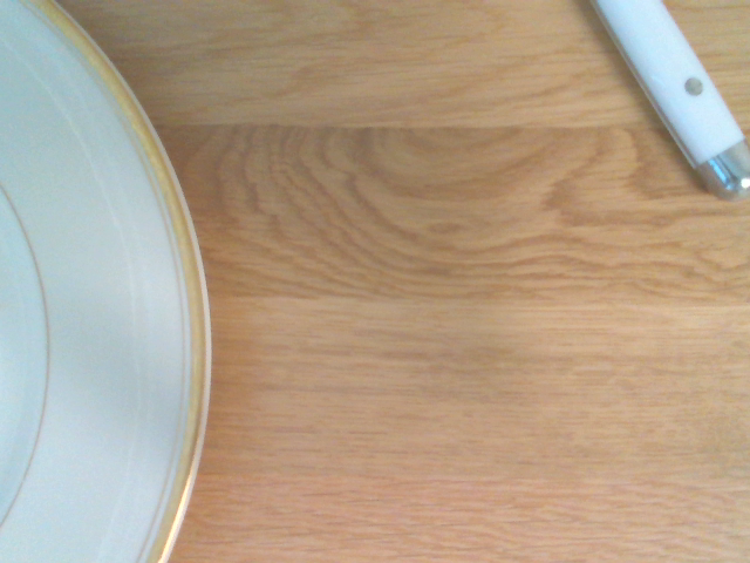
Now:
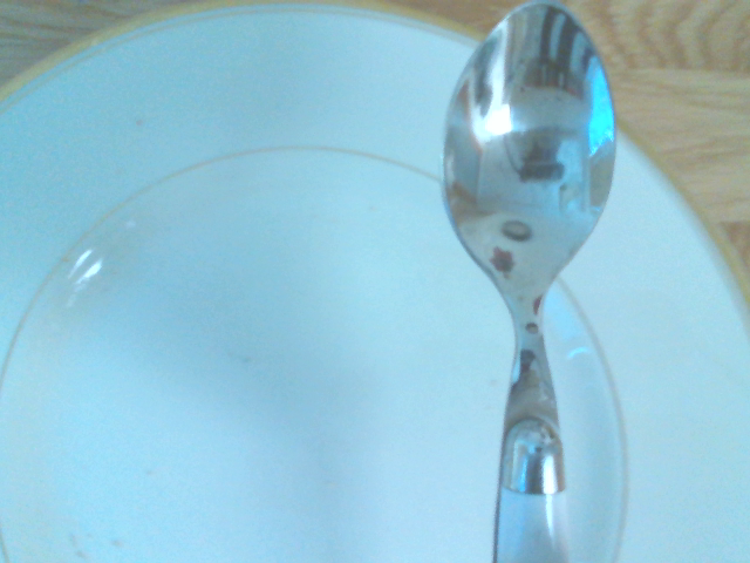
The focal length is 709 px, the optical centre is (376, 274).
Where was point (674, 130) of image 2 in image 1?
[185, 31]
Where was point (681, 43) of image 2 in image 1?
out of view
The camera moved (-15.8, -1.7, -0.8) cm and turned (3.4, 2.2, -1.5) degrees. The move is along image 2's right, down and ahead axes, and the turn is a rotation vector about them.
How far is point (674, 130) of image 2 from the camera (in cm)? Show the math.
Same point in image 1: (185, 31)
Lens distortion: small
Without the rotation = (185, 31) rotated by (-3.4, -2.2, 1.5) degrees = (165, 70)
Disparity in x = 165 - 674 = -509 px
Pixels from centre = 165 - 376 = -211 px
Depth = (focal length × move right - pixels from centre × move ahead) / disparity = (709 × (-15.8) - (-211) × (-0.8)) / (-509) = (-11202.2 - 168.8) / (-509) = -11371 / (-509) = 22.3 cm
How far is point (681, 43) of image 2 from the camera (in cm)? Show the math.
Same point in image 1: out of view, so can't triangulate
Estimated depth ≈ 22.7 cm
